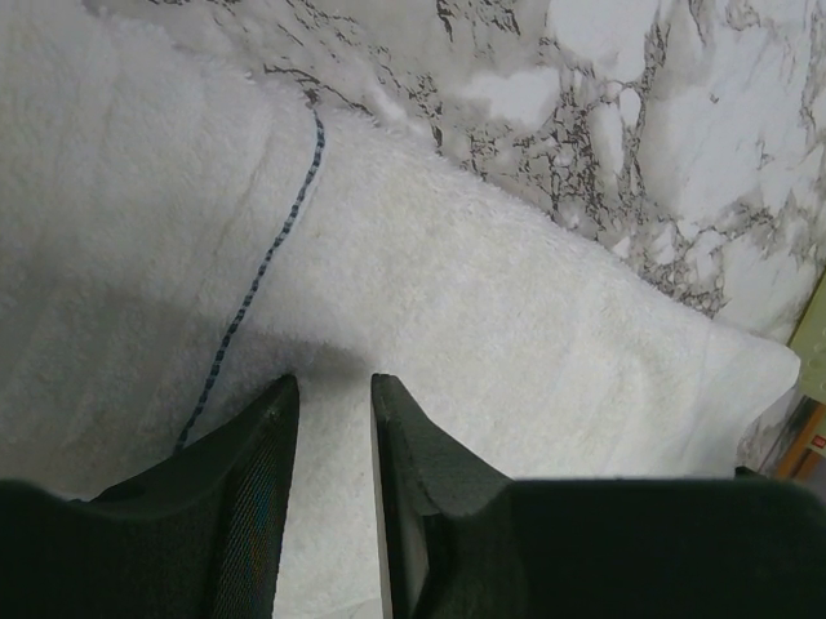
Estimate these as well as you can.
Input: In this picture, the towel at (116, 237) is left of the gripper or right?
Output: left
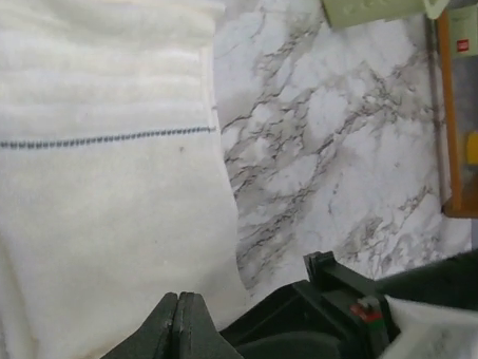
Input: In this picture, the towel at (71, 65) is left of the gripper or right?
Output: left
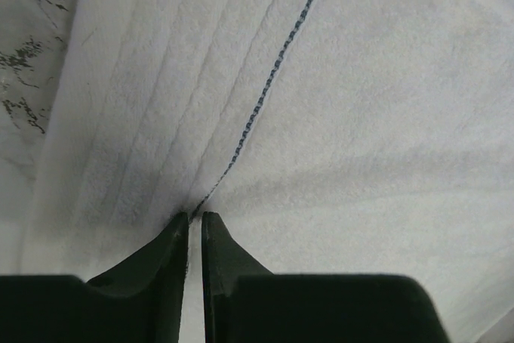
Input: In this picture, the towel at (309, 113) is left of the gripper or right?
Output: right
